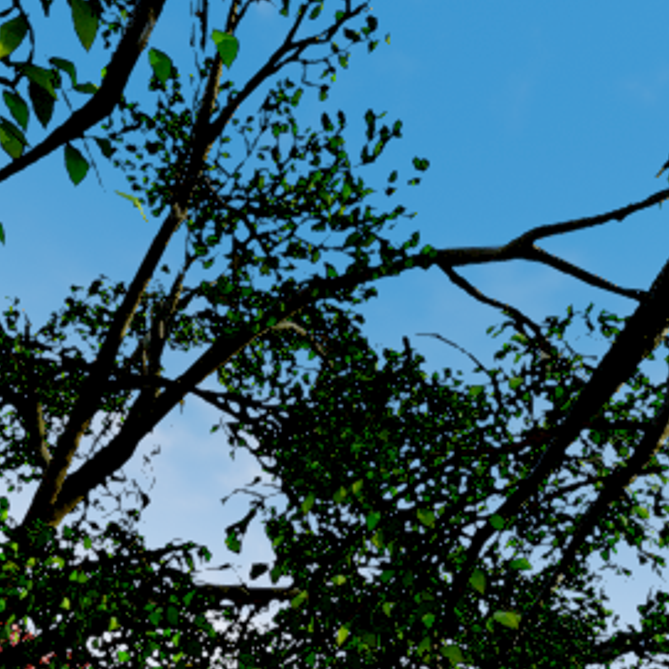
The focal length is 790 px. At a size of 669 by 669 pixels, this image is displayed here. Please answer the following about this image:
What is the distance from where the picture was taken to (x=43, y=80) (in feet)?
7.32

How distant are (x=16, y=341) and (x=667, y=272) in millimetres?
9681

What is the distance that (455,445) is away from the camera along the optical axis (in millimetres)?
4055

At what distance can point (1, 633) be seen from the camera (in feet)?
17.0

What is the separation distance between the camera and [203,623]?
413 cm

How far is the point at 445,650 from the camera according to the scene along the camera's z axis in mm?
3257

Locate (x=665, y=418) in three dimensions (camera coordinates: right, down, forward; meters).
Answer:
(1.45, 0.39, 3.61)

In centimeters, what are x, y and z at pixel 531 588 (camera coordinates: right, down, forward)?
(310, 411, 1264)

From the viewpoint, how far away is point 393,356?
1271 centimetres

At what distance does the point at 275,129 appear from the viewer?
809 cm

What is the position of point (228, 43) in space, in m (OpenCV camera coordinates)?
(-0.33, -0.86, 2.41)

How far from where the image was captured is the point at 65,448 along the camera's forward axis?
32.1 ft

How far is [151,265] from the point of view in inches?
375
